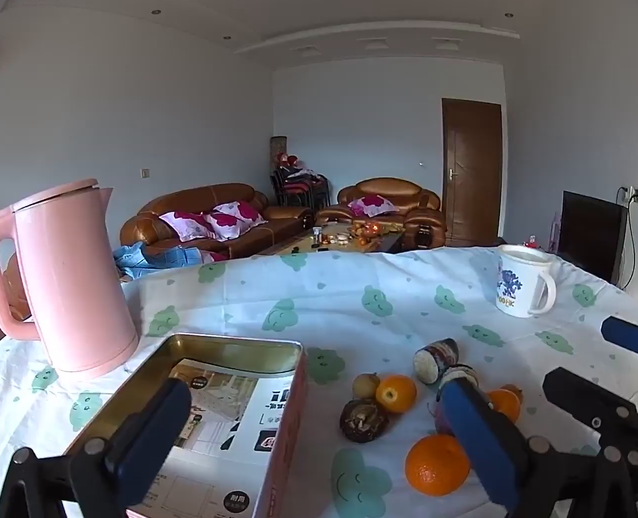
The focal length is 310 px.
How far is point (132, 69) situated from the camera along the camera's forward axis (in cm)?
211.4

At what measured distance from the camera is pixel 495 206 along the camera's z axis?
150.29 inches

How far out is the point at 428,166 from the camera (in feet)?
13.079

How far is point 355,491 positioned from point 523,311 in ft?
1.253

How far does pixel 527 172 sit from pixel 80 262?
13.069ft

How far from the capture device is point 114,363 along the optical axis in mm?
297

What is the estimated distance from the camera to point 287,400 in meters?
0.201

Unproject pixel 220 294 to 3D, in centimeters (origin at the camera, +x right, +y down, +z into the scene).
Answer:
(-14.6, 5.0, 43.5)

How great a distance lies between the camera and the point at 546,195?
2.480 m

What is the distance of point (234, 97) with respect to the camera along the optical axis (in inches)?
142.11

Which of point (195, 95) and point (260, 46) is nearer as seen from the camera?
point (195, 95)

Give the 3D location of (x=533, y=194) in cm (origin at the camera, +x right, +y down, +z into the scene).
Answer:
(241.7, -80.0, 278.6)

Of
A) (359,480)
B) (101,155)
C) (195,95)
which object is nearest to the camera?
(359,480)

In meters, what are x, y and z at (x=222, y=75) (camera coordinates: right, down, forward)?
(-1.228, -2.422, 3.303)

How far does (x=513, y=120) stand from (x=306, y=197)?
10.134ft

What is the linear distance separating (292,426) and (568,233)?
2.105 metres

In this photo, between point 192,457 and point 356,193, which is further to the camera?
point 356,193

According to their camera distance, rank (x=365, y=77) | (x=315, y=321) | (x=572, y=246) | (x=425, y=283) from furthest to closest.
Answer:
(x=365, y=77) > (x=572, y=246) > (x=425, y=283) > (x=315, y=321)

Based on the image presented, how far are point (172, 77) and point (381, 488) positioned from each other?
3.633 m

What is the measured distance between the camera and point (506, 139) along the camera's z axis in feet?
11.467

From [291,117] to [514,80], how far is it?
131.03 inches

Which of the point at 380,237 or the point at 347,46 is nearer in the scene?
the point at 380,237

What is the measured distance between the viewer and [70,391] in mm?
241
